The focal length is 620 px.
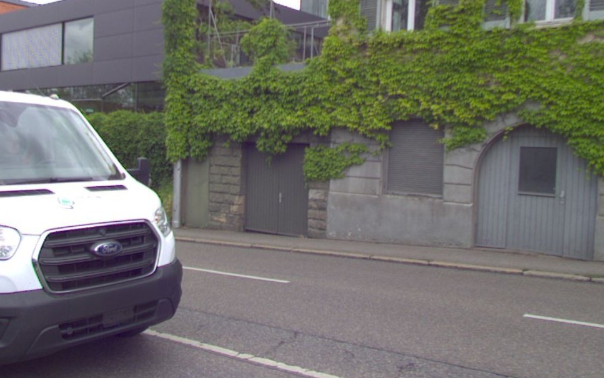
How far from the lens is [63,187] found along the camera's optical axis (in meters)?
5.32

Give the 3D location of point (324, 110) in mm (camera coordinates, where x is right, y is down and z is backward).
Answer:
(449, -1595, -13136)

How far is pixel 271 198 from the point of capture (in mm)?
14601

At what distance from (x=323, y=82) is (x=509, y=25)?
3767mm

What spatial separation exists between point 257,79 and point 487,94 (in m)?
5.16

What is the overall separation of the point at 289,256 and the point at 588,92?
5534 mm

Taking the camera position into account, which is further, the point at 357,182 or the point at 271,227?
the point at 271,227

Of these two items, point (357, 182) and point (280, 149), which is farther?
point (280, 149)

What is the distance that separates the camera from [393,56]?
12351 mm

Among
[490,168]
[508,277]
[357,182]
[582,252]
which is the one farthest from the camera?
[357,182]

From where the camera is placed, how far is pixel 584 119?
10406 millimetres

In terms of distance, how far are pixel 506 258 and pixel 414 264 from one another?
1554 millimetres

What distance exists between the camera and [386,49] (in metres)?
12.4

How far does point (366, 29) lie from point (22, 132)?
8217 mm

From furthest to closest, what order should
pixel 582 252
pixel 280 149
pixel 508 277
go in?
pixel 280 149
pixel 582 252
pixel 508 277

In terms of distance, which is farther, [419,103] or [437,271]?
[419,103]

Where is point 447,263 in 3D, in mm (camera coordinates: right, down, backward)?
(2302, 1150, -10311)

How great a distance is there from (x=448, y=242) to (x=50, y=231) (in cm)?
838

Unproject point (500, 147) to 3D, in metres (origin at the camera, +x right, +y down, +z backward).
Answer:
(3.51, -0.73, -11.50)

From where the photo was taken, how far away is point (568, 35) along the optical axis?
10.5 metres

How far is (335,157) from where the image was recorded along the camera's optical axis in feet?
43.3

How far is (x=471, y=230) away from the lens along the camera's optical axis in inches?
456

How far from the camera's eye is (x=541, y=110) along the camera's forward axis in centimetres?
1079
